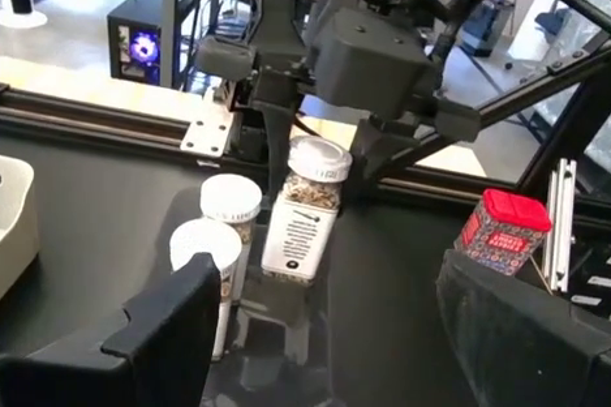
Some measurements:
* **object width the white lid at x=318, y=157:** 4 cm
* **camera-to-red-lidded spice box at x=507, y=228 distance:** 43 cm
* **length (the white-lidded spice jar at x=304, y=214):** 11 cm
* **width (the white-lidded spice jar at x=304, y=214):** 4 cm
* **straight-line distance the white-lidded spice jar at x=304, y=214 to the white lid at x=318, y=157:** 4 cm
